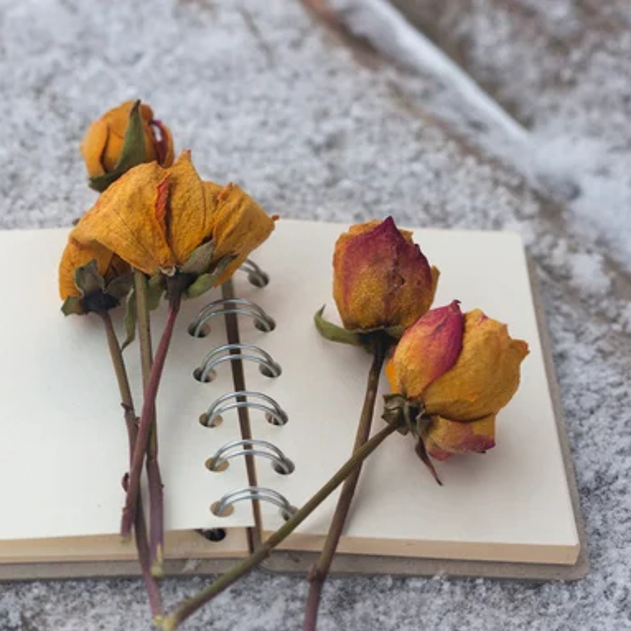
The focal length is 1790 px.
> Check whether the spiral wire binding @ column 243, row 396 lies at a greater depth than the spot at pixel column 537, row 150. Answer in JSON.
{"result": false}
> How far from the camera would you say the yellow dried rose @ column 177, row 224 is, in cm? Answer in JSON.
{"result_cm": 53.8}
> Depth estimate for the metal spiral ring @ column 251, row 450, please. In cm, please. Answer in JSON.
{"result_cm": 56.0}
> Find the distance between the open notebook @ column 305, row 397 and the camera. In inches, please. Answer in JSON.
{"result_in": 23.0}
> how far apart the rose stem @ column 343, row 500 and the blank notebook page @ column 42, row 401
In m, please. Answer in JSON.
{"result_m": 0.102}
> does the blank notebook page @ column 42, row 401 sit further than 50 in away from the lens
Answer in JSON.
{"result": false}
